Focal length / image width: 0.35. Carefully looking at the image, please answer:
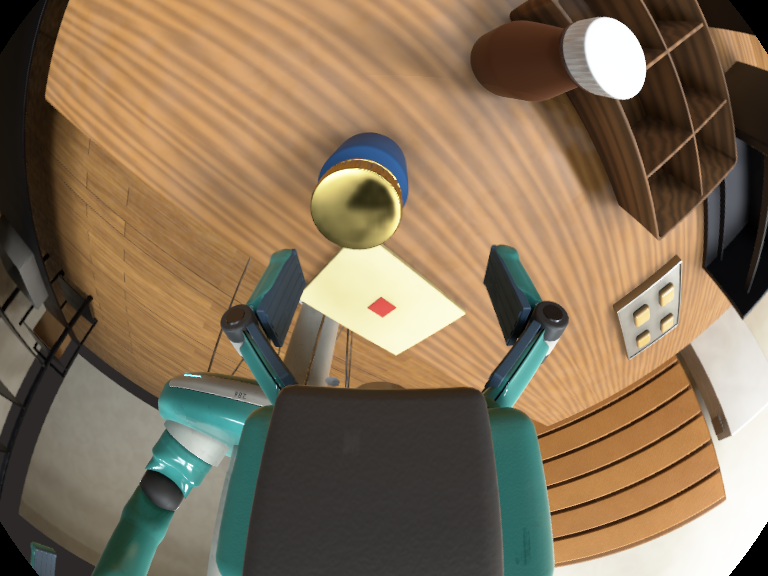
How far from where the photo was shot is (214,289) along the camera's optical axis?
1471 millimetres

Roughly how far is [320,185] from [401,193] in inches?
1.77

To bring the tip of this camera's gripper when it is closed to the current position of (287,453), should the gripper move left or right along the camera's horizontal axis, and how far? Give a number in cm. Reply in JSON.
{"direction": "left", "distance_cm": 1.7}

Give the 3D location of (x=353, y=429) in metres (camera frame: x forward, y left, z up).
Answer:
(0.032, 0.004, -0.018)

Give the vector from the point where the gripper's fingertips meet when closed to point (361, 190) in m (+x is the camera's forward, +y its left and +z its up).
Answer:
(-0.003, 0.016, 0.038)

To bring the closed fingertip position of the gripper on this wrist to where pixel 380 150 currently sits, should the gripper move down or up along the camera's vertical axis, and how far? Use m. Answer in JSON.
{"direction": "up", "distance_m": 0.070}

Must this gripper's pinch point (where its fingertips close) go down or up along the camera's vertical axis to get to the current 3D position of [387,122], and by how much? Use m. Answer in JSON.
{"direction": "up", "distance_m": 0.116}

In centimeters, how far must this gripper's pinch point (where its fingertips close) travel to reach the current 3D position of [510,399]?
8.5

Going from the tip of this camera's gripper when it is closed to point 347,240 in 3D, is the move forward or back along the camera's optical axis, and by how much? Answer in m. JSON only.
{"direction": "forward", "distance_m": 0.018}

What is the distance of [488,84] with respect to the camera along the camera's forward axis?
0.455ft

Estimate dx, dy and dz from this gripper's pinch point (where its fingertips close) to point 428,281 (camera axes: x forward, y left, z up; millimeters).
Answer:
(148, -42, -5)

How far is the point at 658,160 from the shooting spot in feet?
0.373

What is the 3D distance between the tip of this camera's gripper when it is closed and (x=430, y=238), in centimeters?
12.9

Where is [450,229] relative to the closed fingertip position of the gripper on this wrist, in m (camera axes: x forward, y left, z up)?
(0.110, -0.058, 0.043)

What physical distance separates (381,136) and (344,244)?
9.2cm

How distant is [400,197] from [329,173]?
40 mm

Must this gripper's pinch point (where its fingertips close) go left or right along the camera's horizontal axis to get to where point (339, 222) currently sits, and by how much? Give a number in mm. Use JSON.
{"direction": "left", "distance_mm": 30}

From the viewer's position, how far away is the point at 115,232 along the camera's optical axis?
117.1 centimetres

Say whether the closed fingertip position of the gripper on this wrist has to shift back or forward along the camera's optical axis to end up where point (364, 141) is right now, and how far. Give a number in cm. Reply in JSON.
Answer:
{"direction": "forward", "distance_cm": 2.0}

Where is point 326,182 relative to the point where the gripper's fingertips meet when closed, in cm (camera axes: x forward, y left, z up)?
(-0.5, 3.5, 4.2)
